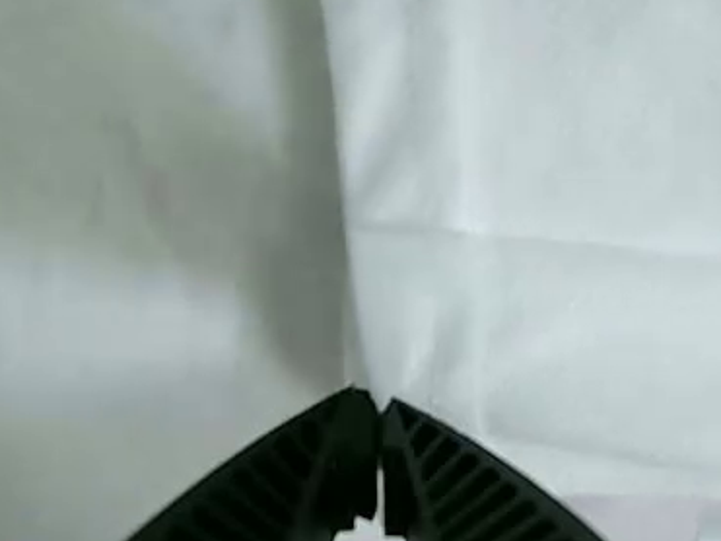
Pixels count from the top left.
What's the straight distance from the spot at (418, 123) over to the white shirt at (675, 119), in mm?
around 40 mm
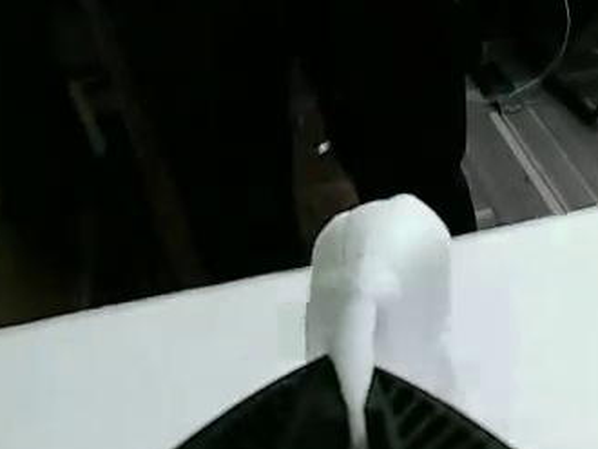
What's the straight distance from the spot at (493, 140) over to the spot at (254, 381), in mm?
around 1667 mm
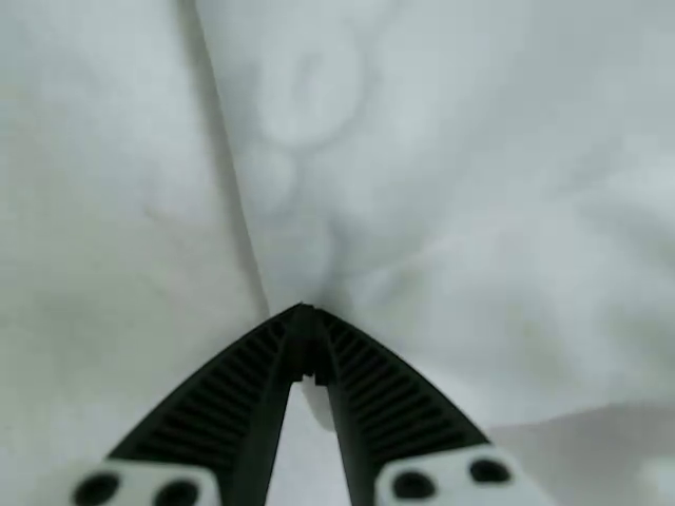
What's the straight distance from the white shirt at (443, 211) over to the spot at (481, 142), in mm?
around 19 mm
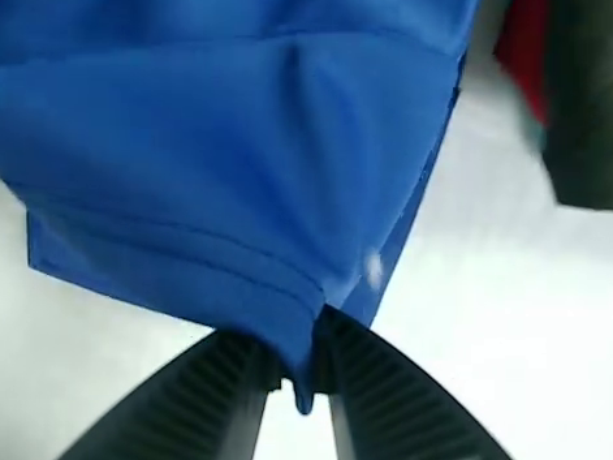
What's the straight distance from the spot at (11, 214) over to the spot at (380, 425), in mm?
around 144 mm
